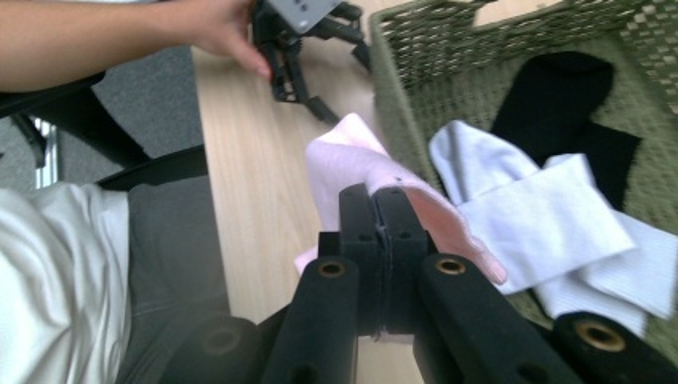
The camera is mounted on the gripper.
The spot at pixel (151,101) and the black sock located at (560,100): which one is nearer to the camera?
The black sock located at (560,100).
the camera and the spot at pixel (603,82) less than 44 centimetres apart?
Yes.
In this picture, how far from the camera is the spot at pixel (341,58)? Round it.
39 centimetres.
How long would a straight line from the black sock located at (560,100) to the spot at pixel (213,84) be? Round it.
37 centimetres.
